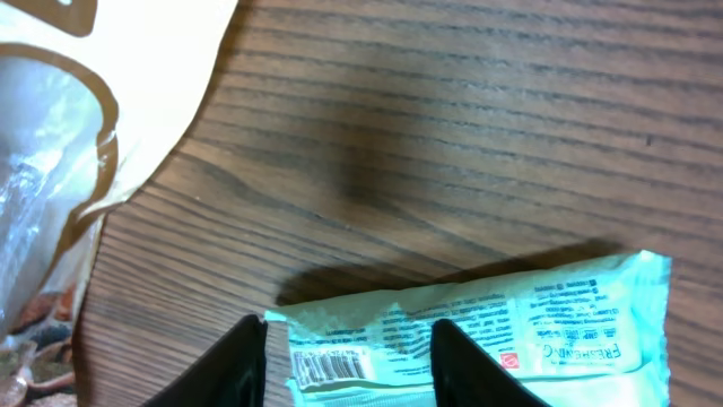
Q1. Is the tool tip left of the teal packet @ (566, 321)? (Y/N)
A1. Y

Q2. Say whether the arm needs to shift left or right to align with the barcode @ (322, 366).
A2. left

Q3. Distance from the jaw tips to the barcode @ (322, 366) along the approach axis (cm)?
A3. 1.5 centimetres

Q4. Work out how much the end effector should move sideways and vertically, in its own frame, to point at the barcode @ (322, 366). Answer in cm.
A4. 1.2 centimetres left, 2.8 centimetres down

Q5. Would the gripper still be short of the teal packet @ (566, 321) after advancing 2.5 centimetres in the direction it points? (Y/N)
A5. N

